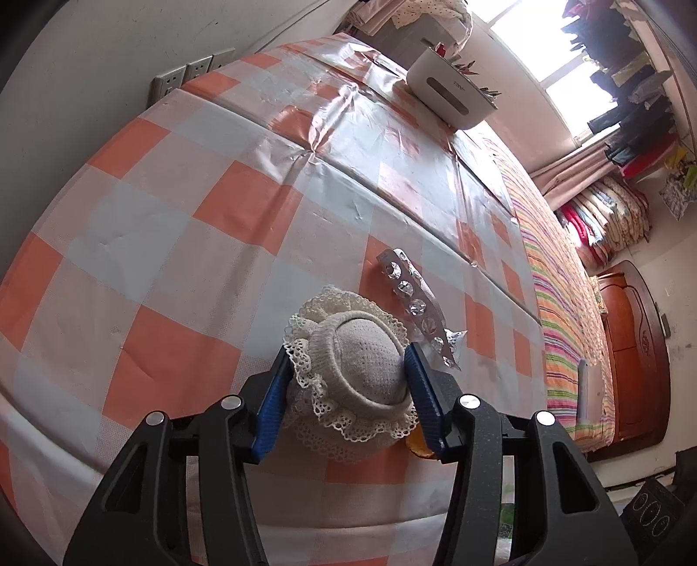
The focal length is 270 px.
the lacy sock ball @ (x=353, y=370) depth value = 10.2 cm
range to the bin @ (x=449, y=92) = 41.9 cm
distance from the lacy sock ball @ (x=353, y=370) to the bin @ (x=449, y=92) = 57.6 cm
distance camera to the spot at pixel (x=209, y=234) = 12.9 cm
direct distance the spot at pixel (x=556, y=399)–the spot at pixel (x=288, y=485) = 45.8 cm
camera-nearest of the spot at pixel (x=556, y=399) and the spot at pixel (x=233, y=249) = the spot at pixel (x=233, y=249)
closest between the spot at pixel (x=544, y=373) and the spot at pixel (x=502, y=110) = the spot at pixel (x=544, y=373)
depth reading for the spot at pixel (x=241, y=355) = 11.7 cm
